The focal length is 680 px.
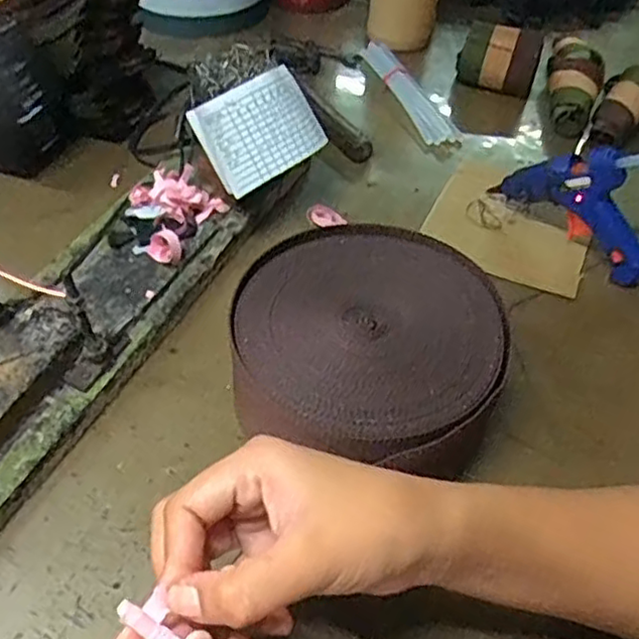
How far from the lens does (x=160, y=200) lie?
54.6 cm

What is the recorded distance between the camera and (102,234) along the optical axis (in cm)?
53.0

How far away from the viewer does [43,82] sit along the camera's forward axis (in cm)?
58.1

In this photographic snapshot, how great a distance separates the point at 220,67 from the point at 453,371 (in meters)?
0.299

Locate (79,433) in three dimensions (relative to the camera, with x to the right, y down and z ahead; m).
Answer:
(-0.151, 0.072, 0.428)

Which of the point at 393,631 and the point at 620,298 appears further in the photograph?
the point at 620,298

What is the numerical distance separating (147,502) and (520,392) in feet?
0.846

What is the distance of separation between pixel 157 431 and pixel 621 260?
1.209 feet

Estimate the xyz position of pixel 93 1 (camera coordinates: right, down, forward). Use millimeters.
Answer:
(-191, -268, 572)

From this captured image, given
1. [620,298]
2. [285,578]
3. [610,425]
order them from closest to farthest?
[285,578] → [610,425] → [620,298]

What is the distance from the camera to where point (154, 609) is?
0.798 ft

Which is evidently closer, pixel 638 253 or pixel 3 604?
pixel 3 604

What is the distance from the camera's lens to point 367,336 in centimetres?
39.3

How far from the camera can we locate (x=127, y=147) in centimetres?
64.8

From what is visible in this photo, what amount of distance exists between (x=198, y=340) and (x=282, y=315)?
111 millimetres

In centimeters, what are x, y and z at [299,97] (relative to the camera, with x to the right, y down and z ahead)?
(-1.5, -17.5, 53.4)

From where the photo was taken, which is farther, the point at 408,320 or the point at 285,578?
the point at 408,320

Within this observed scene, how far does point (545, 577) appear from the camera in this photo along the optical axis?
0.976ft

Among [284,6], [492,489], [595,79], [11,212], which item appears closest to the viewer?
[492,489]

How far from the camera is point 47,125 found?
602mm

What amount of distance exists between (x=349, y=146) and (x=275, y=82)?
0.140 m

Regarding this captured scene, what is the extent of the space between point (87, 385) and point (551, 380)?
0.318 meters

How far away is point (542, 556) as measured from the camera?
291mm
